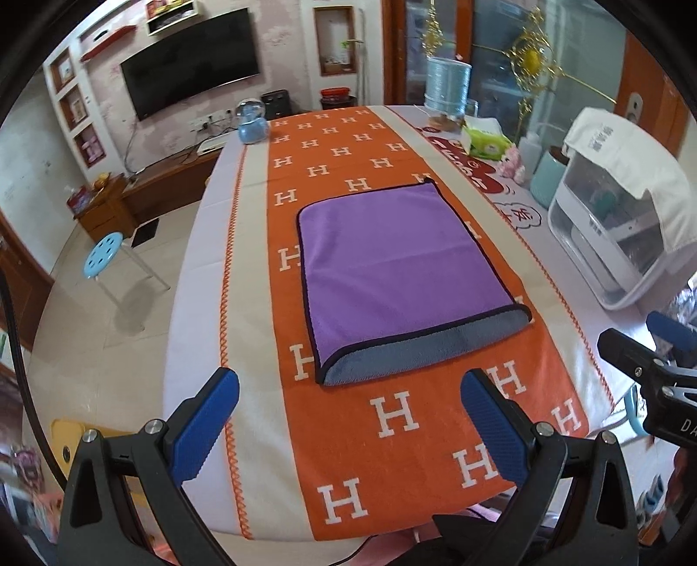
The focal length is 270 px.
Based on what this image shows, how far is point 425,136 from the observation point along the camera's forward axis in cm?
68.6

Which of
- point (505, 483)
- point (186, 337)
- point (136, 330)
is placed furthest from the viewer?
point (136, 330)

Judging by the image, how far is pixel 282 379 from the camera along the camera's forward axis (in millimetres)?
306

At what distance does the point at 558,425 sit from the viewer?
0.235 metres

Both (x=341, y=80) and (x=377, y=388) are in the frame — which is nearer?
(x=377, y=388)

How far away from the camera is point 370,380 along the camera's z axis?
0.301 m

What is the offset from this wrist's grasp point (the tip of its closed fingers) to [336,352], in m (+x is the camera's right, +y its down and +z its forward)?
(-0.011, 0.029, 0.162)

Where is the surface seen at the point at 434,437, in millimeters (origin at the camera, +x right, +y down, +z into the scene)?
(97, 158, 256)

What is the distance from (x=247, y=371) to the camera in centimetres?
31.3

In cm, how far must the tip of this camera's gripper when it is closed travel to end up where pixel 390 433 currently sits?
18.4

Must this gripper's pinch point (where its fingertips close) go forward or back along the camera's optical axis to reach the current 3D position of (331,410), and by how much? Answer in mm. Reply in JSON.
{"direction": "forward", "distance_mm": 152}

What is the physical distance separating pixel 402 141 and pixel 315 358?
64.3 cm

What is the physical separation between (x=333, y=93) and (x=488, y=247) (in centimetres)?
176.2

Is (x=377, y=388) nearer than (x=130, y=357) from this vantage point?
Yes

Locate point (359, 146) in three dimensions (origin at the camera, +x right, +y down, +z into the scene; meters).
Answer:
(0.033, -0.397, 0.641)

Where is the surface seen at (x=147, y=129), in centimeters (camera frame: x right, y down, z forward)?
(-174.2, -144.1, 150.7)

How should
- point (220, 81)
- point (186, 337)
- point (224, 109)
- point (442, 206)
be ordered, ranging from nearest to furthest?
point (186, 337) < point (442, 206) < point (220, 81) < point (224, 109)

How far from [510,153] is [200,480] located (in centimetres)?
86.1

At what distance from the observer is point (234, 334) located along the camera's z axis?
1.130 ft

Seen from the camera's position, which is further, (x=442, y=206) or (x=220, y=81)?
(x=220, y=81)

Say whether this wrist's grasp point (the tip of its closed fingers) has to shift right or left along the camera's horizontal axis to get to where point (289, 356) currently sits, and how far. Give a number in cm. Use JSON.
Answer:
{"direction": "left", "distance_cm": 7.2}

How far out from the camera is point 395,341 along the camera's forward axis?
12.09 inches

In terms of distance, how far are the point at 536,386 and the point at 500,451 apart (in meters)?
0.289

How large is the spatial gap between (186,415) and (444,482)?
0.275 m

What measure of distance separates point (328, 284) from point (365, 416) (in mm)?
186

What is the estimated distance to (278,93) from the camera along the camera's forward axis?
5.080 feet

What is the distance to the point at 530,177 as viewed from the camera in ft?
1.642
